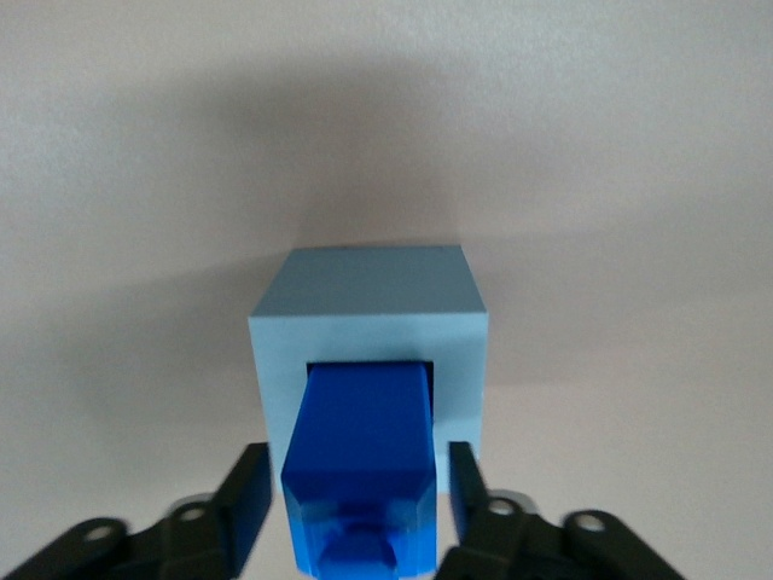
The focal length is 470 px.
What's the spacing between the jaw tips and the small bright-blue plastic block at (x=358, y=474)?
25 mm
